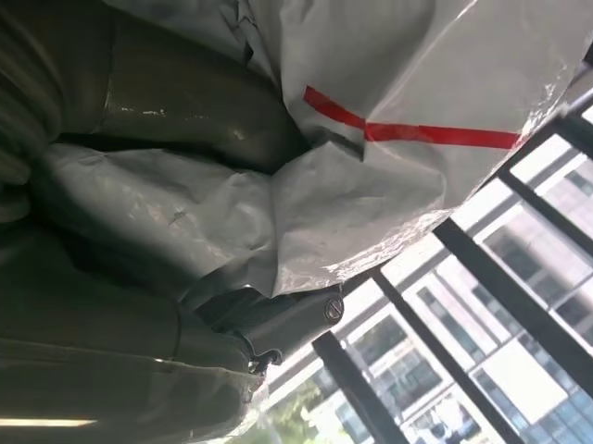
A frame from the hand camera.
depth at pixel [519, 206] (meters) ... 3.05
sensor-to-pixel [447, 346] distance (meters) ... 2.77
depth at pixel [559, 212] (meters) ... 2.96
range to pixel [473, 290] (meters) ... 2.86
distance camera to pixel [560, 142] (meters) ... 3.12
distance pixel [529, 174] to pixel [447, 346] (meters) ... 1.56
